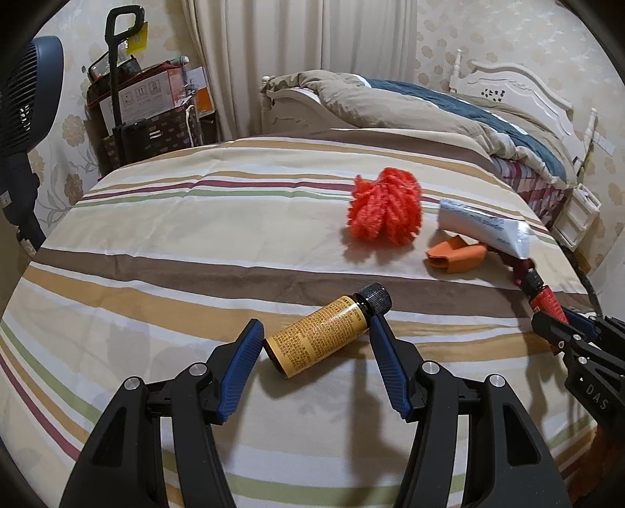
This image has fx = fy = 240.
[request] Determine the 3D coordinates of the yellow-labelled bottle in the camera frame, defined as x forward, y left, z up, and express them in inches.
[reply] (4.3, -0.1, -1.4)
